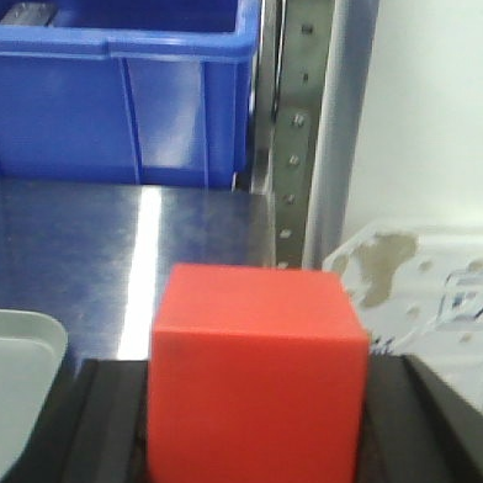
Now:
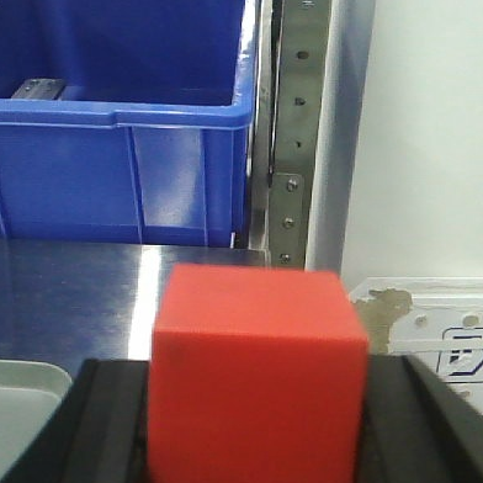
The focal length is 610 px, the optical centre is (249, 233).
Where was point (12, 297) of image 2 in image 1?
[4, 241]
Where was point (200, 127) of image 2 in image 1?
[200, 59]
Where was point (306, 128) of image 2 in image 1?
[314, 59]
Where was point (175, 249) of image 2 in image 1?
[175, 191]
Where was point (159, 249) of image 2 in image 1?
[158, 191]
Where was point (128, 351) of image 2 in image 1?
[127, 300]
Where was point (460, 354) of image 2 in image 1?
[463, 299]
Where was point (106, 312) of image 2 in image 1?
[102, 258]
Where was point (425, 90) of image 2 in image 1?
[443, 21]
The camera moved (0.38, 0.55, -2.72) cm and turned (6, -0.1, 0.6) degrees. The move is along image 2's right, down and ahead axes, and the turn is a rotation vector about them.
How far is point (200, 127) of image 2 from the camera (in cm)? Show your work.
In image 1: (200, 59)
Lens distortion: small
With the camera's turn undone = (200, 59) rotated by (-6, 0.1, -0.6) degrees = (201, 127)
Shift in x = 201 - 200 = 1 px, too small to triangulate
Depth: about 49.9 cm
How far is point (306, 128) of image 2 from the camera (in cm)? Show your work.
In image 1: (314, 59)
Lens distortion: small
With the camera's turn undone = (314, 59) rotated by (-6, 0.1, -0.6) degrees = (312, 126)
Shift in x = 312 - 306 = 6 px, too small to triangulate
Depth: about 64.6 cm
